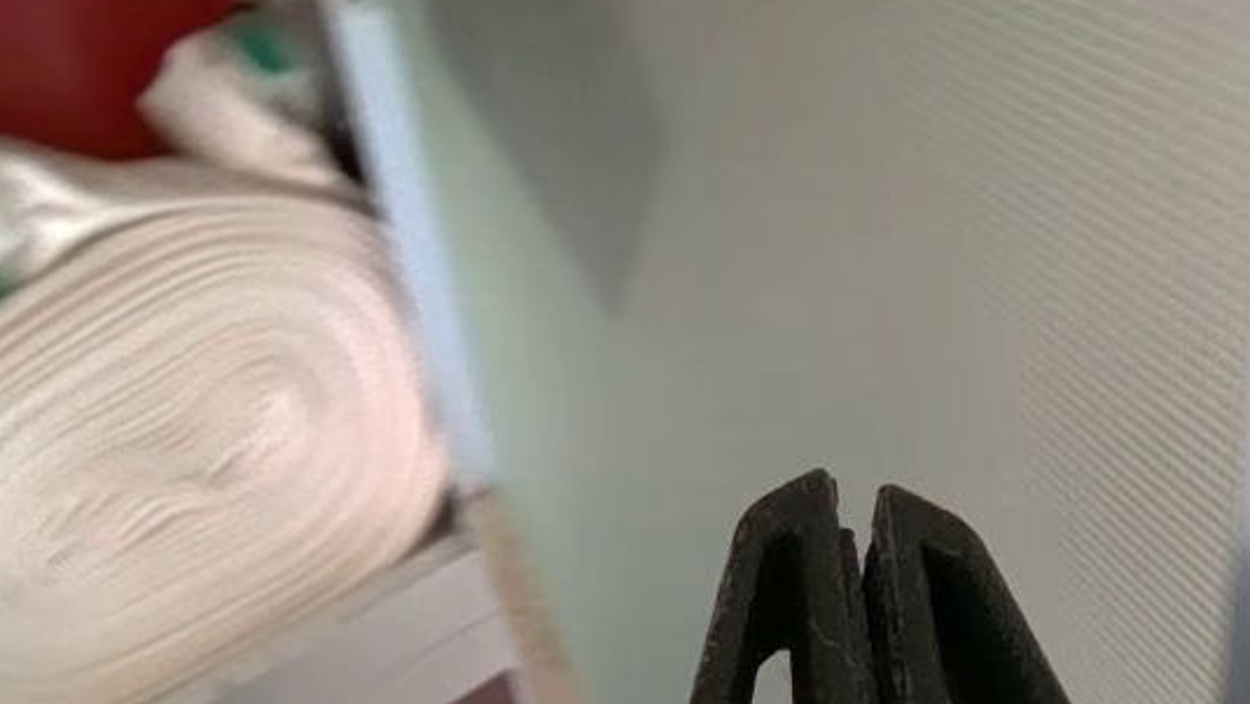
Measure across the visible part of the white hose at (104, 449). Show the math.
True size ≈ 17.8 cm
Endpoints: (15, 295), (225, 660)
Apparent size = √((225 − 15)² + (660 − 295)²) = 421 px
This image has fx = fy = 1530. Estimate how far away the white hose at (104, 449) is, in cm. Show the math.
Depth = focal length × true size ÷ apparent size = 1530 × 17.8 ÷ 421 = 64.7 cm
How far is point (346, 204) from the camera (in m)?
0.645
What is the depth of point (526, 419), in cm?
62.9
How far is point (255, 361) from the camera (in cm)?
64.6
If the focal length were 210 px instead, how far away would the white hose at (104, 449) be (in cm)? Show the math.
Depth = focal length × true size ÷ apparent size = 210 × 17.8 ÷ 421 = 8.9 cm
